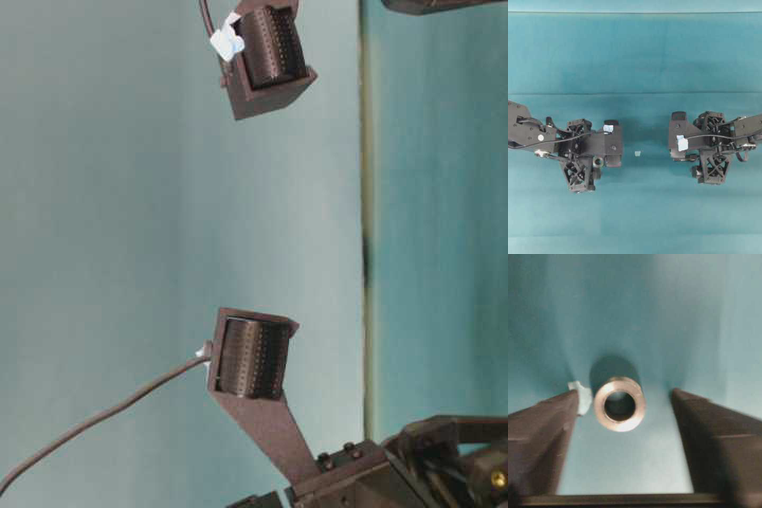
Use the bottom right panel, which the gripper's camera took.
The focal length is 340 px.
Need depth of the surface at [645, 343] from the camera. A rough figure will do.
Approx. 17 cm
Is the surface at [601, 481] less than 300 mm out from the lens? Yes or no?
Yes
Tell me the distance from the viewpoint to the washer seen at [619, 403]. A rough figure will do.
Approx. 18 cm
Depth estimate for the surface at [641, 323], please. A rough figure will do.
Approx. 17 cm
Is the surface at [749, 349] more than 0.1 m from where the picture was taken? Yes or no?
Yes
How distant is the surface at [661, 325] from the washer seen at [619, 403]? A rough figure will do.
Approx. 5 cm
